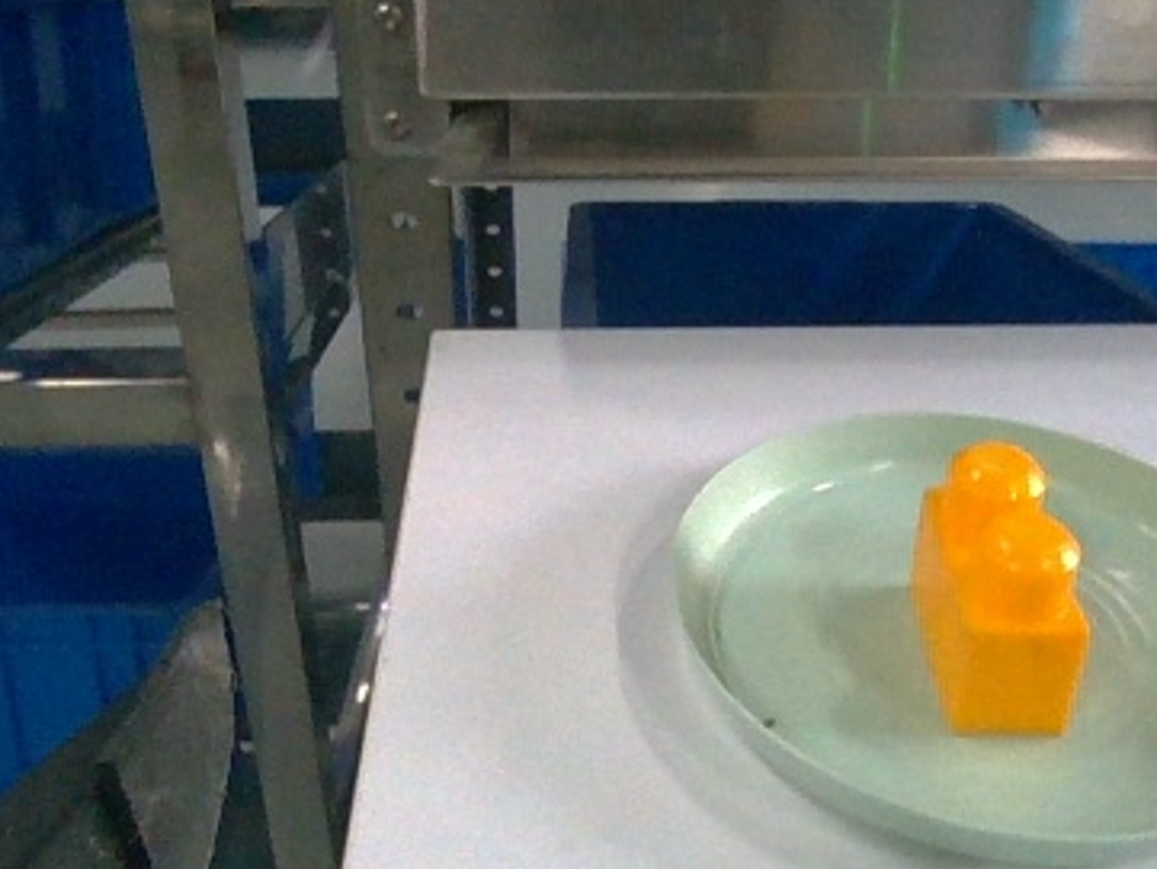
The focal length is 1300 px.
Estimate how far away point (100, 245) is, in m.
0.88
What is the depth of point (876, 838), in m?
0.31
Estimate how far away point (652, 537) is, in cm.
40.6
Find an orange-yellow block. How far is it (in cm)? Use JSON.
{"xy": [995, 562], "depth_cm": 32.2}
